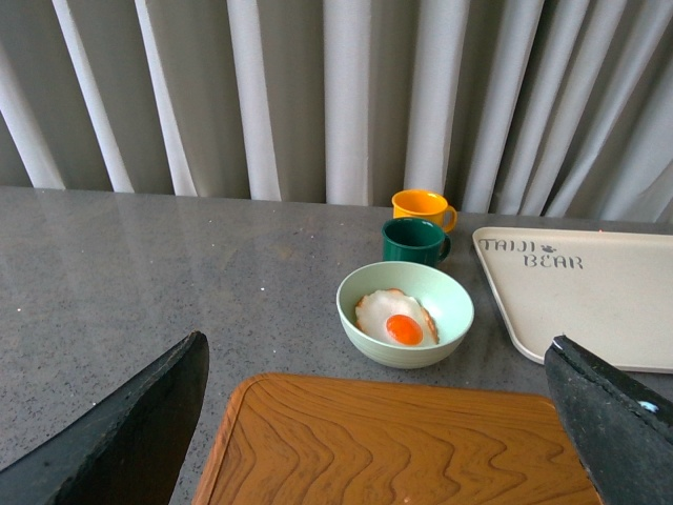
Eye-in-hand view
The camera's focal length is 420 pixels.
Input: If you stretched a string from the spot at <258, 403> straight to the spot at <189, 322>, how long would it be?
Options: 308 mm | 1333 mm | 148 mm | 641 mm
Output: 148 mm
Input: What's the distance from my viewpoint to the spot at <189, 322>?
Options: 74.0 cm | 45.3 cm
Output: 45.3 cm
